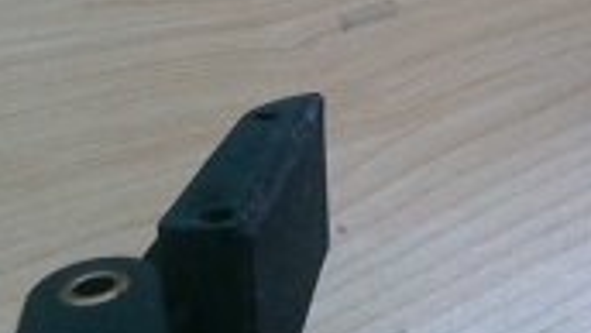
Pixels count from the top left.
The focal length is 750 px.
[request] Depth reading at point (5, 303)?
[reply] 16.9 cm
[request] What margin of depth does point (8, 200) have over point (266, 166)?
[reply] 10.6 cm
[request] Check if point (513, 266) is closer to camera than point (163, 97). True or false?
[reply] true
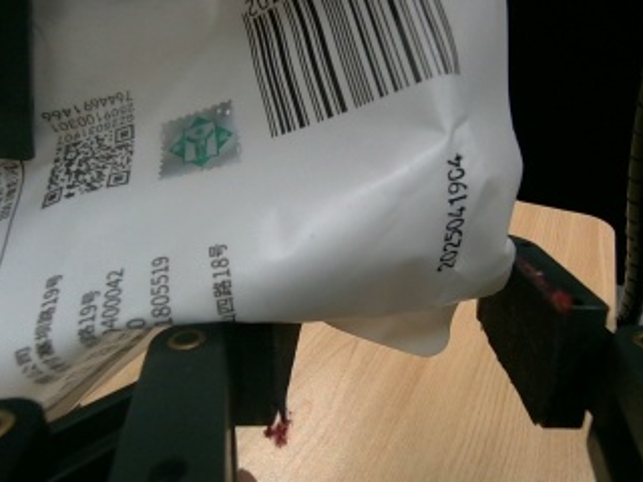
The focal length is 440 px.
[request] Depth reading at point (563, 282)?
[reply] 7.4 cm
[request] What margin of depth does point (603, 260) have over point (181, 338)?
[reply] 24.0 cm
